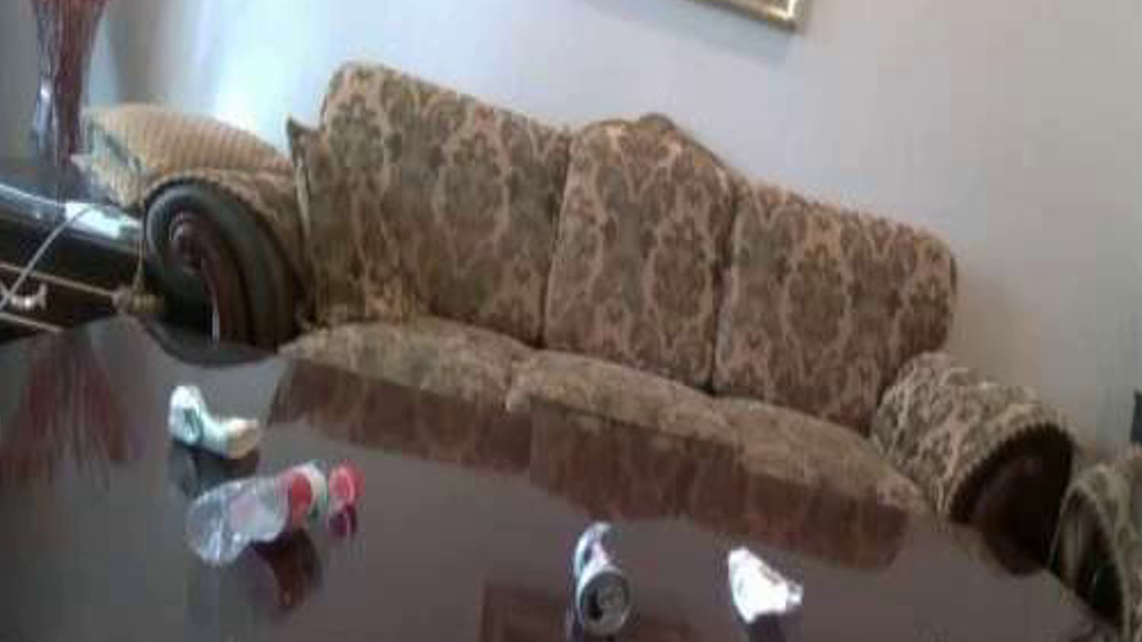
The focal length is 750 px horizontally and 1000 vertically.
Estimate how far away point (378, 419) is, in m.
1.18
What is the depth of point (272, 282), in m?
1.73
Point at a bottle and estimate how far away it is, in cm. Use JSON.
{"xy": [259, 508], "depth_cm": 71.1}
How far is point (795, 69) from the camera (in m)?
2.57
